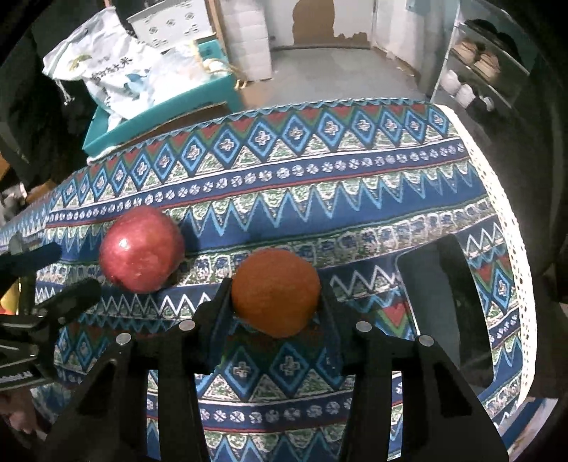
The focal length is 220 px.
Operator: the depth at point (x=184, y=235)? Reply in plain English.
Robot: The picture puts point (x=184, y=235) at a depth of 191 millimeters.
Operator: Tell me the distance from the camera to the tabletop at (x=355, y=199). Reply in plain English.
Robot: The picture puts the tabletop at (x=355, y=199) at a depth of 186 millimeters.
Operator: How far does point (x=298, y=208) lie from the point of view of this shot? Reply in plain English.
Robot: From the lens, point (x=298, y=208) is about 190 millimeters away.
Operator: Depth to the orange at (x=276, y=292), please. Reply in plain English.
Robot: Looking through the camera, the orange at (x=276, y=292) is about 90 millimeters away.
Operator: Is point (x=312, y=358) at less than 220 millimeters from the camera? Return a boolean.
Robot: True
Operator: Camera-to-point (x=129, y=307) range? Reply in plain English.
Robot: The z-distance from the camera to point (x=129, y=307) is 166 millimeters.
